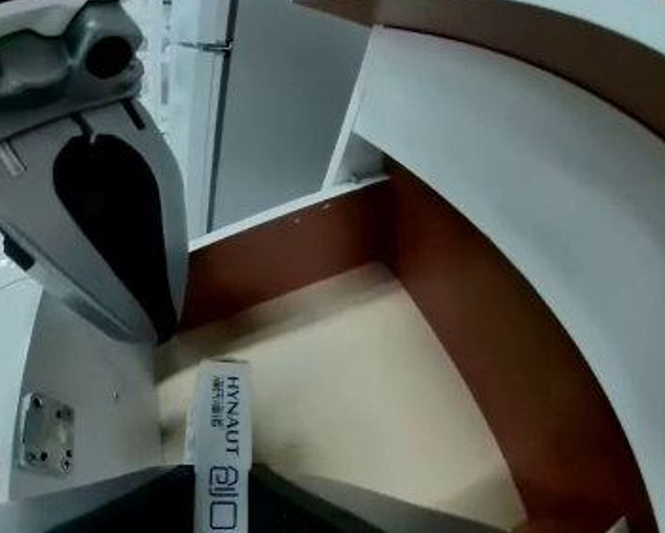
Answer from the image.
1. At what distance from the camera does the open drawer at (368, 357) appear? Give it in millimetres. Tell me briefly. Don't guess: give 'unknown' if it isn't shown.
I'd say 261 millimeters.
